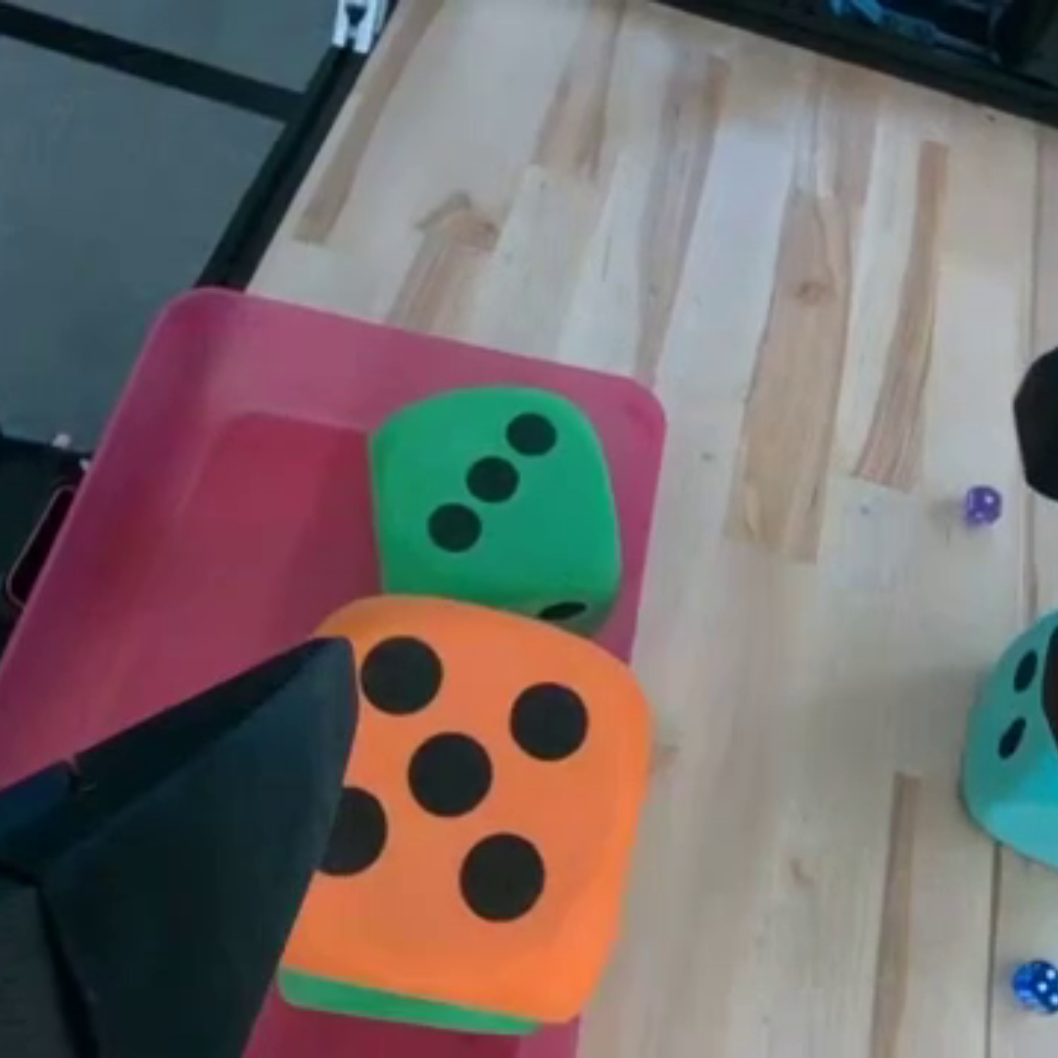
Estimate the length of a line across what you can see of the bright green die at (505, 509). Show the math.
Actual size ~ 7.8 cm
Edge pixels: (374, 509), (615, 509)
Apparent size = 615 - 374 = 241 px
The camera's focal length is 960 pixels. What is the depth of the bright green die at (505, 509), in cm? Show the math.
Distance from the camera = focal length * actual size / apparent size = 960 * 7.8 / 241 = 31.1 cm
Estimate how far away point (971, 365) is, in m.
0.479
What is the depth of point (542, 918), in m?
0.189
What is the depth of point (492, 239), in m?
0.459
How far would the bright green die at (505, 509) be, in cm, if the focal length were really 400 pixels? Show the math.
Distance from the camera = focal length * actual size / apparent size = 400 * 7.8 / 241 = 12.9 cm
